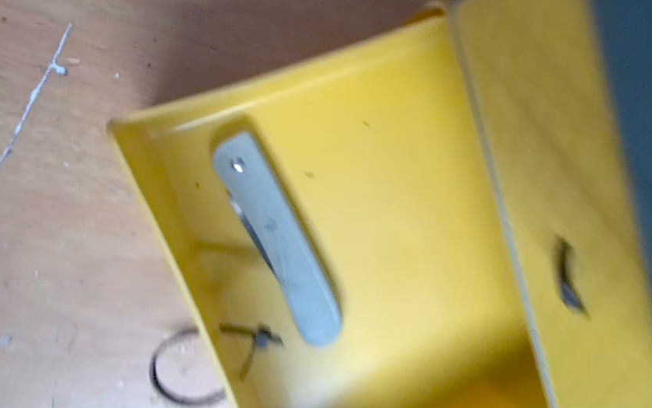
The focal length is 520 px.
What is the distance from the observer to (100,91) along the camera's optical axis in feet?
0.773

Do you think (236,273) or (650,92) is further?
(236,273)

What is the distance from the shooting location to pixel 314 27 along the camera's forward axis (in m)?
0.249

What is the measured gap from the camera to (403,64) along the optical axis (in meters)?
0.259

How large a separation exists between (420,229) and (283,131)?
3.32 inches

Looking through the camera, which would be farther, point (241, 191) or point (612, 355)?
point (241, 191)

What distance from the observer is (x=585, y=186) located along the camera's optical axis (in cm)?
13.9

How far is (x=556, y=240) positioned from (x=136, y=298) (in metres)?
0.182

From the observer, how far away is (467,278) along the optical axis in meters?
0.279

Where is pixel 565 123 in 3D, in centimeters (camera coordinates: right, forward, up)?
(6.8, 13.9, 2.1)

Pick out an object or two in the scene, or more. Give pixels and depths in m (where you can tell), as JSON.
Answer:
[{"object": "pale fruit knife", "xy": [278, 238], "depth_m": 0.253}, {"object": "pulled-out yellow drawer", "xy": [164, 217]}]

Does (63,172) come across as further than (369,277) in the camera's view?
No

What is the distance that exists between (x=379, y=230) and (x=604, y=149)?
149 mm

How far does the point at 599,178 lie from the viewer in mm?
132

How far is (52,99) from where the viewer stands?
233 mm

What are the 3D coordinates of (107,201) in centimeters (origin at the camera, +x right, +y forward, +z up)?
(-9.1, 24.1, 0.1)

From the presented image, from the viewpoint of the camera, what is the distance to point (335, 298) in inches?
10.45

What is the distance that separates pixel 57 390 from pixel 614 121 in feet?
0.795
